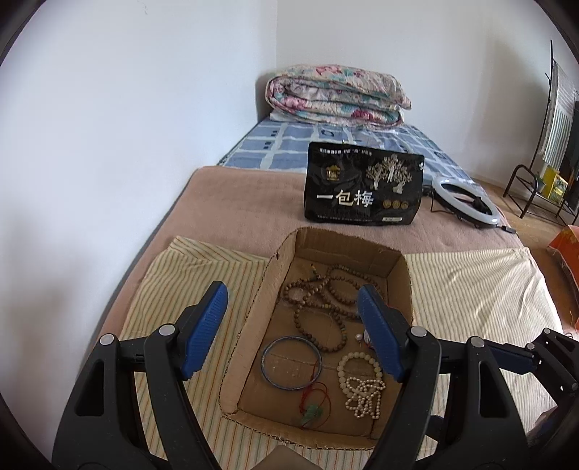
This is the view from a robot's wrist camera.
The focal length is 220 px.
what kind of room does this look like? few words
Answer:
a bedroom
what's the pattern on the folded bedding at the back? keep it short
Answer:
multicoloured floral-looking print
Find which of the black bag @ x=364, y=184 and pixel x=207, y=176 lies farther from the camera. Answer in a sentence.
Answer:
Pixel x=207, y=176 is the farther one.
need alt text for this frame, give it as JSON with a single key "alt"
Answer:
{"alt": "Robot gripper with blue finger pads over an open brown box of bracelets and beads"}
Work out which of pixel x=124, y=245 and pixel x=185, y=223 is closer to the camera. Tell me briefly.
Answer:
Pixel x=124, y=245.
